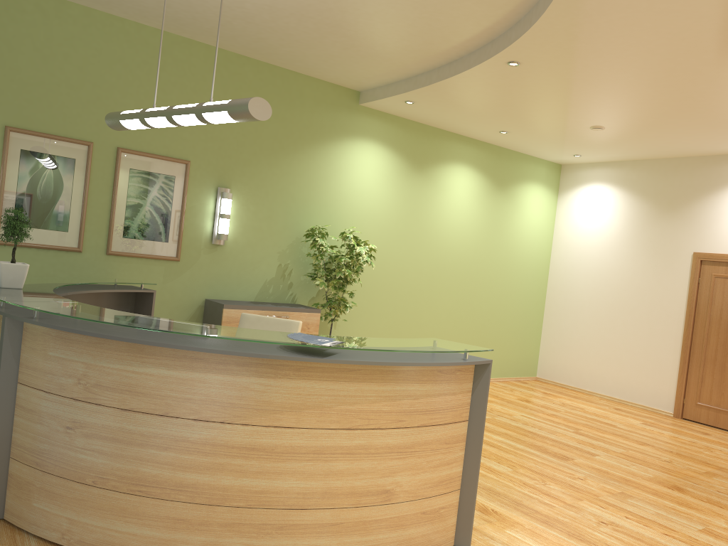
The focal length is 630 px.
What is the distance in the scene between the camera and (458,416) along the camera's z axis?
3.45m

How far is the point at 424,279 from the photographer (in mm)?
8220

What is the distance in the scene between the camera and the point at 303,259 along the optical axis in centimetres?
711

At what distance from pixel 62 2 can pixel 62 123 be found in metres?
1.03

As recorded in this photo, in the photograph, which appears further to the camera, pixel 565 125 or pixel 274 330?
pixel 565 125

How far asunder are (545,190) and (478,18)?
5.09 metres

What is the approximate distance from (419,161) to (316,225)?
68.4 inches

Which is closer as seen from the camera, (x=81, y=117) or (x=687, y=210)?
(x=81, y=117)

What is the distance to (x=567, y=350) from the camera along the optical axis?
9377 mm

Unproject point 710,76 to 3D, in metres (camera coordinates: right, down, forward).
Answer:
(2.82, -1.60, 5.12)

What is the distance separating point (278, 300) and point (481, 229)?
329 centimetres

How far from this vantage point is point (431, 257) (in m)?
8.26

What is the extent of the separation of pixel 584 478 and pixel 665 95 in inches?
137

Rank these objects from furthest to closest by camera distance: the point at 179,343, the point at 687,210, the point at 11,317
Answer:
the point at 687,210, the point at 11,317, the point at 179,343

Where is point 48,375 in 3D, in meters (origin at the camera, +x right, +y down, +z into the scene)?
(-1.55, 0.51, 3.11)

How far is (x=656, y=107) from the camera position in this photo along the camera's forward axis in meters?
6.16

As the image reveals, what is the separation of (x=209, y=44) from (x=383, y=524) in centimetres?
495

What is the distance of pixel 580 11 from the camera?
13.7 ft

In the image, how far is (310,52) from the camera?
242 inches

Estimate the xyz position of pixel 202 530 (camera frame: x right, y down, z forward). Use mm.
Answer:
(-749, 1195, 2932)

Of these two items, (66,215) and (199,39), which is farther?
(199,39)

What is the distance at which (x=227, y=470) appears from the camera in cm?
293

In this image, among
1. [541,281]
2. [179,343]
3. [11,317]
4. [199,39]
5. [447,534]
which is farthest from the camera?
[541,281]
